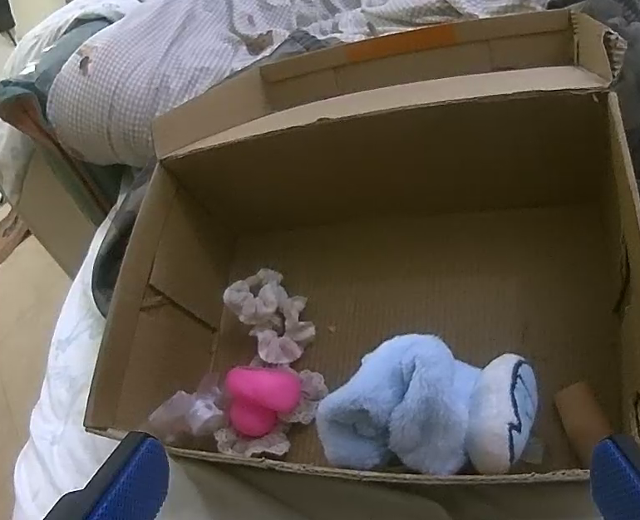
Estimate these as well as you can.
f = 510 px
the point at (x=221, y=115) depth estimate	41.5 cm
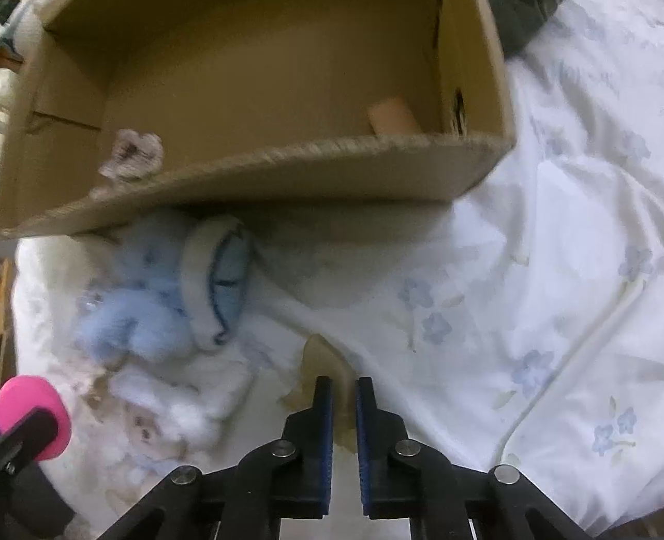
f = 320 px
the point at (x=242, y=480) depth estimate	6.0 cm
